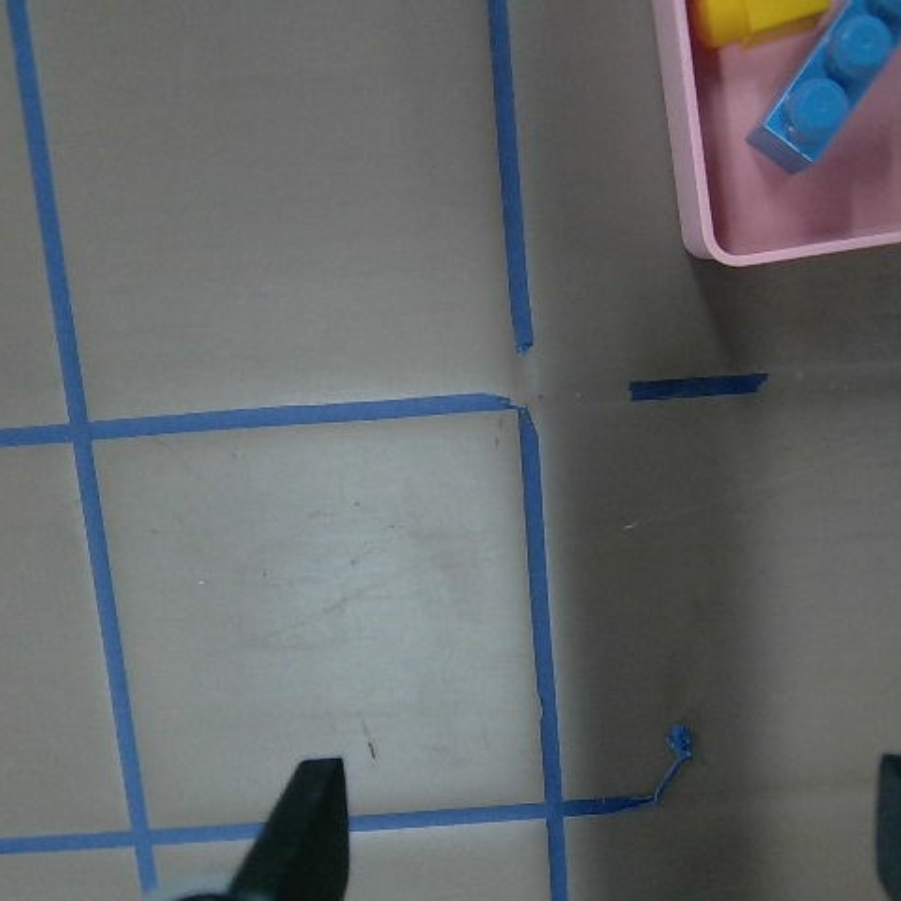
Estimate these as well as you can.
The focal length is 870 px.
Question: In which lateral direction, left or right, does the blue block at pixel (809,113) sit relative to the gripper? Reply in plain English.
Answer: For alignment with the blue block at pixel (809,113), the direction of travel is right.

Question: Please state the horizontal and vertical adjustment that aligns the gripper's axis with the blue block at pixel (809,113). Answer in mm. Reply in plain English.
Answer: To line the gripper up with the blue block at pixel (809,113) in its own frame, it should move 102 mm right and 182 mm up.

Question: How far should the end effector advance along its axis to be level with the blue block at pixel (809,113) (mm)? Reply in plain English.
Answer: Depth-wise, along the approach, the blue block at pixel (809,113) lies in front of the fingers by 250 mm.

